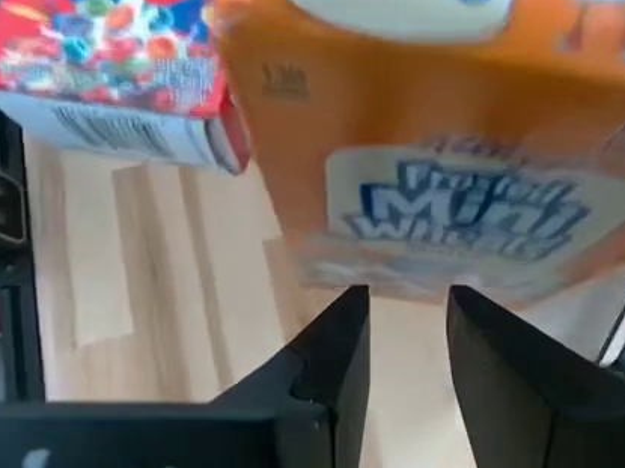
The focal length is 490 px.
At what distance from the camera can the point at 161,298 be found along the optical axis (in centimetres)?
31.4

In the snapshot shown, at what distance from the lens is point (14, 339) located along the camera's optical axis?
1.013 feet

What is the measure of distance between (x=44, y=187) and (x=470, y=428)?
330 mm

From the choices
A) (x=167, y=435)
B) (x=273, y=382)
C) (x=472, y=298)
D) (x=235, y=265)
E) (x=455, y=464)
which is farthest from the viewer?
(x=235, y=265)

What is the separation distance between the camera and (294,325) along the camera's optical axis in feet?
1.01

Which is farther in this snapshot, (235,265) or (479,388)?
(235,265)

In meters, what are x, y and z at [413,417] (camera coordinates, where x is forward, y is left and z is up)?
(0.289, -0.061, -0.110)

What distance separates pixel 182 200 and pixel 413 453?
8.44 inches

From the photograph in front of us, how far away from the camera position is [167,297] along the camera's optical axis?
314 mm

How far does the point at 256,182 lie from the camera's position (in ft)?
1.10

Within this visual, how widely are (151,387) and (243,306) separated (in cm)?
7.0

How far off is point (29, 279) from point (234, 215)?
0.13 m

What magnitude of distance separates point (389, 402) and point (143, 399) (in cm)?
14.5

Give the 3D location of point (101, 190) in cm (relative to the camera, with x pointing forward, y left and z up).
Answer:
(33.6, 13.7, 2.9)

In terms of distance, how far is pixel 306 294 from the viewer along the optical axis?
0.31 m

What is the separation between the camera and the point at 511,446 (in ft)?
0.23

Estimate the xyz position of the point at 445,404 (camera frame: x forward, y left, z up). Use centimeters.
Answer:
(29.0, -8.1, -10.3)

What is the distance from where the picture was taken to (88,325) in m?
0.31

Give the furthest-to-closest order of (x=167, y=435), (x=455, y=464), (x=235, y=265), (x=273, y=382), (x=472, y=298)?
1. (x=235, y=265)
2. (x=455, y=464)
3. (x=472, y=298)
4. (x=273, y=382)
5. (x=167, y=435)

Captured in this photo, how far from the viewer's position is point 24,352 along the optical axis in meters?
0.31

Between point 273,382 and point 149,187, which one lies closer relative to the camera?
point 273,382

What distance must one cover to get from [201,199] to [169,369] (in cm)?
10.9

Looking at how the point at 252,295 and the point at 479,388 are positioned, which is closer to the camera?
the point at 479,388
